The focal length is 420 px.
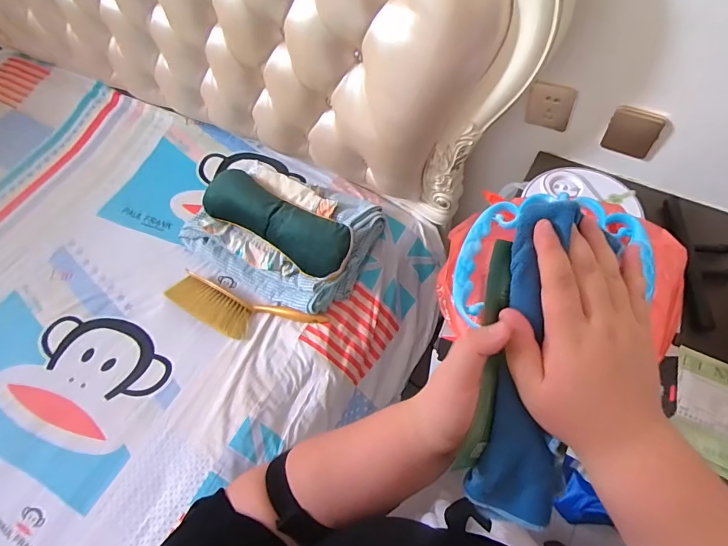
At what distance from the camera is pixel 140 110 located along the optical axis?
1.472 m

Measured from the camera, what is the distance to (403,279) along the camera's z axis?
3.488ft

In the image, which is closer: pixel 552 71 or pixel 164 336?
pixel 552 71

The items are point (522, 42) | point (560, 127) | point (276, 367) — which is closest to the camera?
point (522, 42)

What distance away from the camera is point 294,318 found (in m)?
1.012

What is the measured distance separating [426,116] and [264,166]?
20.35 inches

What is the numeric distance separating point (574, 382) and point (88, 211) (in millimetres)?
1363

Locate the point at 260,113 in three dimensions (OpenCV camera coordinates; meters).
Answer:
(-0.270, -0.416, 1.145)

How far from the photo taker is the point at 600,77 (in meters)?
0.778

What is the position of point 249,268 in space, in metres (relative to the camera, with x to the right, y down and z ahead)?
(-0.288, -0.009, 1.082)

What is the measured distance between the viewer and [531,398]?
0.858 feet

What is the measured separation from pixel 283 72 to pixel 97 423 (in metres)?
0.867

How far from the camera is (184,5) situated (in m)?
0.981

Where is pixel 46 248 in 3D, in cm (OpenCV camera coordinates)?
(-83.5, -5.9, 115.8)

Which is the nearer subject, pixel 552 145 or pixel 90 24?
pixel 552 145

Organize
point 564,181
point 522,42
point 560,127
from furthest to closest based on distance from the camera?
point 560,127 → point 564,181 → point 522,42

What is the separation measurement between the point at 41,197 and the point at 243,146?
622 mm

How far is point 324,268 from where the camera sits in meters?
0.960

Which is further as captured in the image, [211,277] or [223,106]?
[223,106]

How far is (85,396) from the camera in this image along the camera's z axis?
3.094 ft

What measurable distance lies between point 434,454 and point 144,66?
1.422 m

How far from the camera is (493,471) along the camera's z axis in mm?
279

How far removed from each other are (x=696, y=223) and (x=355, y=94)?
70.5cm
